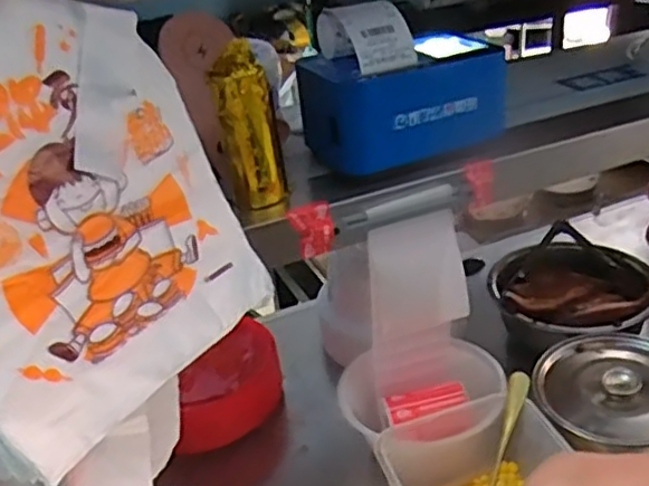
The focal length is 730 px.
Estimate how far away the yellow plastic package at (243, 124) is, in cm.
59.2
